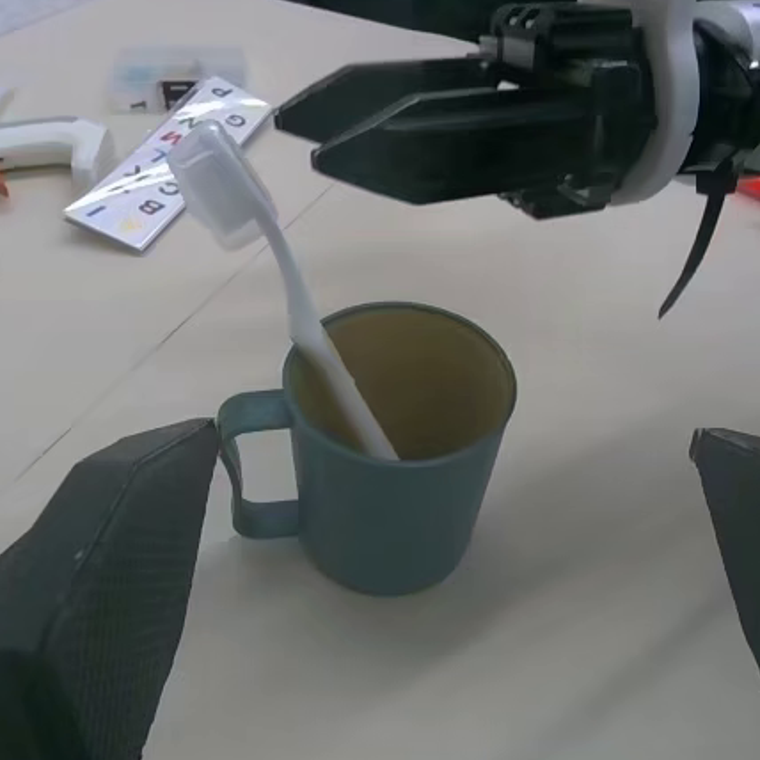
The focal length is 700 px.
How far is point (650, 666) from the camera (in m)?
0.28
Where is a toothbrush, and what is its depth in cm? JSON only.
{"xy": [224, 194], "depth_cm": 21.4}
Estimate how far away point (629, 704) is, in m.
0.27
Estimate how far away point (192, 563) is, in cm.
9.0
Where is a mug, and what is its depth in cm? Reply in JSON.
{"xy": [363, 537], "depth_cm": 26.1}
